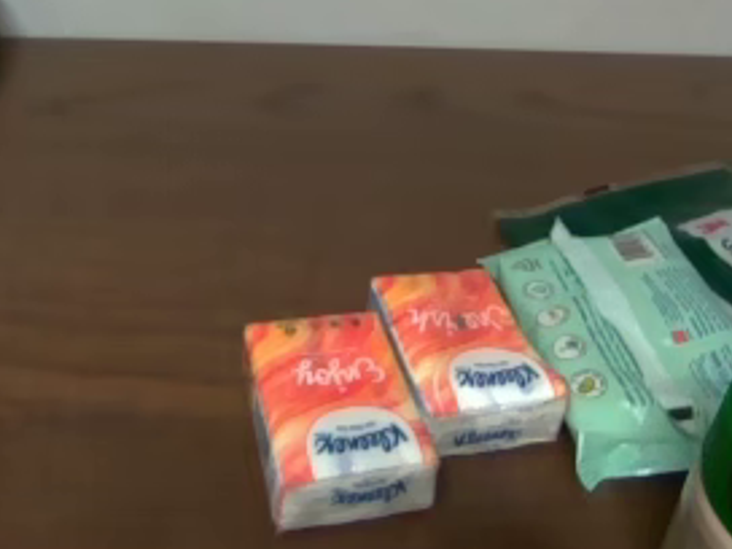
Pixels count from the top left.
Prompt: If the picture were gradually cropped from its left side, which of the orange pack seen at column 348, row 450 or the pale green pack seen at column 647, row 343 would survive longer?
Response: the pale green pack

Prompt: Turn the picture a full 360 degrees. Is the pale green pack seen at column 647, row 343 now to the right or left of the orange pack seen at column 348, row 450?
Response: right

